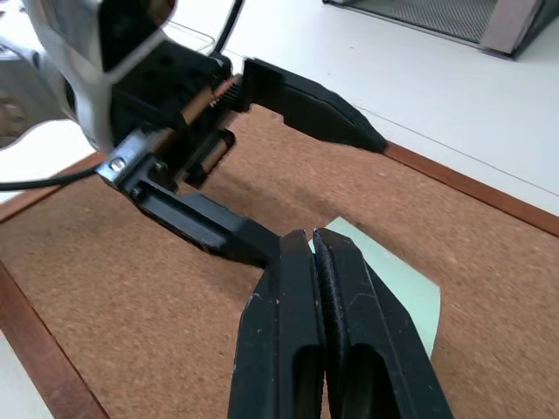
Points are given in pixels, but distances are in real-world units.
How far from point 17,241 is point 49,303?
0.06 meters

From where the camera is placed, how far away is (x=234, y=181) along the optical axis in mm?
272

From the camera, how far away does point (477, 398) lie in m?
0.17

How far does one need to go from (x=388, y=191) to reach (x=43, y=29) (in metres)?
0.22

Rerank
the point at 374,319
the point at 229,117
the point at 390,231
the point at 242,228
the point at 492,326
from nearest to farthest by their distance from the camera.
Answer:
the point at 374,319, the point at 242,228, the point at 229,117, the point at 492,326, the point at 390,231

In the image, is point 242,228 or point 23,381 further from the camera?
point 23,381

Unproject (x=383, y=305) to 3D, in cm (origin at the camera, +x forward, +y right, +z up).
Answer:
(6.7, 2.1, -1.9)

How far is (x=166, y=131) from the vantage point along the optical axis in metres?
0.14

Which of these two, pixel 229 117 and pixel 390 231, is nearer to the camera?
pixel 229 117

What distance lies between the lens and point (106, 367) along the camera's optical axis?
0.18 m

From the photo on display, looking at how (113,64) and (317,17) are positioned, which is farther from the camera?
(317,17)

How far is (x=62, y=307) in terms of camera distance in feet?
0.68

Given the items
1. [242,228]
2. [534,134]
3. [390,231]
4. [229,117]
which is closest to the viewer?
[242,228]

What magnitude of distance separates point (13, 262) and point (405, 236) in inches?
10.42

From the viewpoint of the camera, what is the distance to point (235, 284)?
0.699ft

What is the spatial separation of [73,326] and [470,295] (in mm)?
234

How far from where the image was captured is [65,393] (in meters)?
0.17

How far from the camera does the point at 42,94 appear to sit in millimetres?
173

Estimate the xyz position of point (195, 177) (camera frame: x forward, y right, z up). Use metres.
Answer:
(0.167, -0.039, 0.016)

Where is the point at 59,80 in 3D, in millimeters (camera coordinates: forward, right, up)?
(163, -103, 62)

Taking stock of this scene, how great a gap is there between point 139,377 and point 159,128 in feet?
0.43

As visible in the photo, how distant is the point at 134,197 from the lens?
13.3cm

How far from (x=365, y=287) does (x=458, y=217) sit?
206 mm
